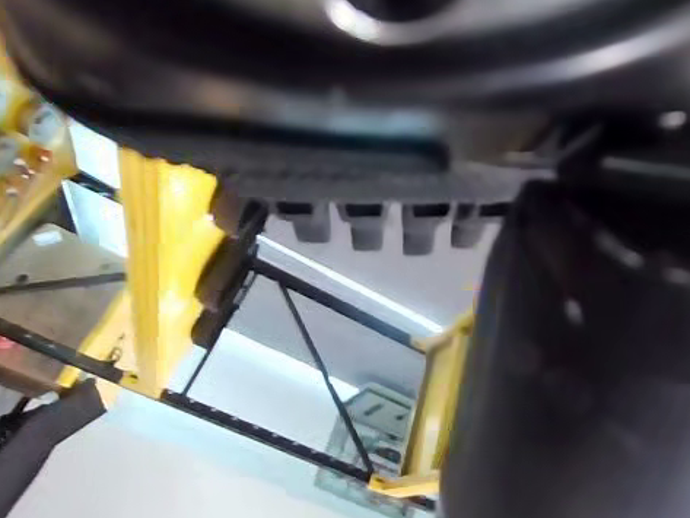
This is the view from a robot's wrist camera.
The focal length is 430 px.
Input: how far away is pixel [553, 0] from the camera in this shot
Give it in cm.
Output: In camera coordinates, pixel [553, 0] has a depth of 4.1 cm.
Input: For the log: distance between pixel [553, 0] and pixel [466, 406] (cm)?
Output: Pixel [553, 0] and pixel [466, 406] are 5.1 cm apart.
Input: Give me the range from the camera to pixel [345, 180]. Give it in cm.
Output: Pixel [345, 180] lies at roughly 6.3 cm from the camera.
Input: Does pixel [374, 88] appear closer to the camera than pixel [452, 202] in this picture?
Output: yes
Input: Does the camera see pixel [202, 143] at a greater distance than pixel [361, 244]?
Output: no
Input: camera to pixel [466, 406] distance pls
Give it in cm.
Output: Pixel [466, 406] appears at a camera distance of 6.2 cm.
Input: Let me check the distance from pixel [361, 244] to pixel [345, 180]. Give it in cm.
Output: As the crow flies, pixel [361, 244] to pixel [345, 180] is 4.6 cm.
